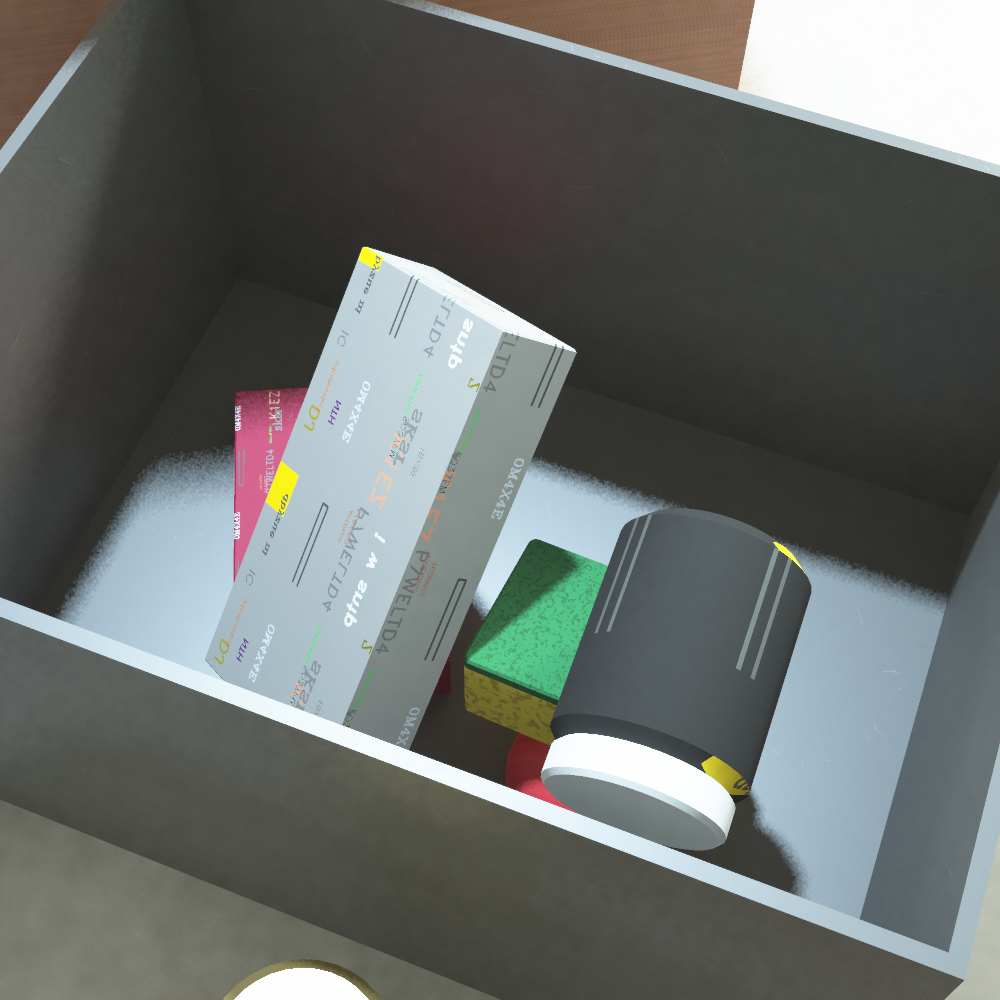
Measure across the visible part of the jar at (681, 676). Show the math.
Actual size ≈ 7.1 cm
Endpoints: (581, 639), (774, 710)
Size in pixels = √((774 − 581)² + (710 − 639)²) = 206 px
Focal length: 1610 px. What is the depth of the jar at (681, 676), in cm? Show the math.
Depth = focal length × actual size / size in pixels = 1610 × 7.1 / 206 = 55.5 cm
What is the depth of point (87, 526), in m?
0.762
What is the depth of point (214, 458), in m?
0.783
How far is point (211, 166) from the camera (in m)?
0.763
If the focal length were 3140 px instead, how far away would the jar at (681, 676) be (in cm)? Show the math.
Depth = focal length × actual size / size in pixels = 3140 × 7.1 / 206 = 108.2 cm
